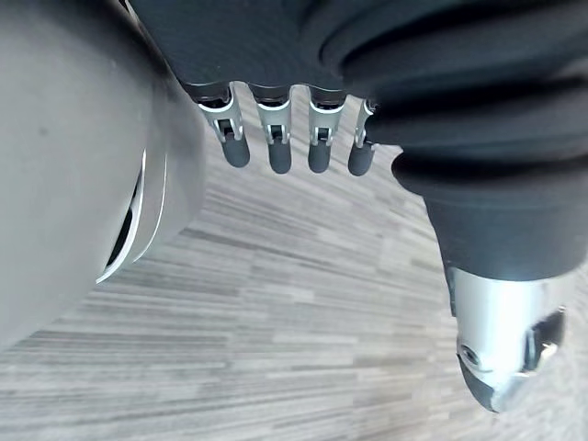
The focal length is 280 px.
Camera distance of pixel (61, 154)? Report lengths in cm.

9.8 cm

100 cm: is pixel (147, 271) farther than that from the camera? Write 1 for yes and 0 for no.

0

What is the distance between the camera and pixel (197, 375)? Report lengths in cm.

61.5 cm

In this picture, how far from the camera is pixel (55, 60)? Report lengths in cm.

8.9 cm

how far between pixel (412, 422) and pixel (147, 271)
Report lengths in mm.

1047 mm

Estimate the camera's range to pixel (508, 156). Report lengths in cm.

6.7 cm

